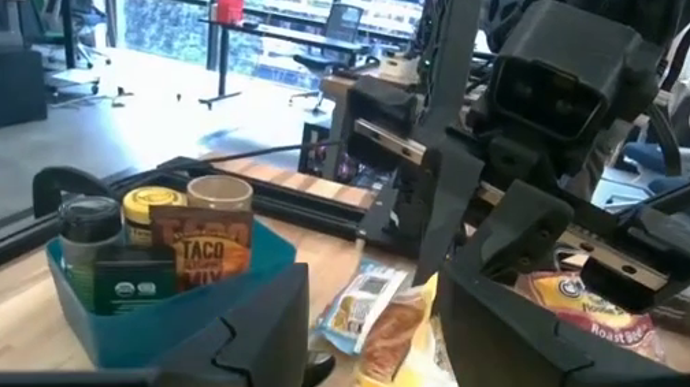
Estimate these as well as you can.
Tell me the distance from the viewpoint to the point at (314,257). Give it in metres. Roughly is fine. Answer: 0.5m
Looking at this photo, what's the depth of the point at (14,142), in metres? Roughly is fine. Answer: 2.9m
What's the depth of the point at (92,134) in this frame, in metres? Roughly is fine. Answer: 3.2m
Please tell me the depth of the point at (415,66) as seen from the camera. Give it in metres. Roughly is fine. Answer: 2.3m
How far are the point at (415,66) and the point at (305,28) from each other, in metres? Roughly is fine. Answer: 2.6m
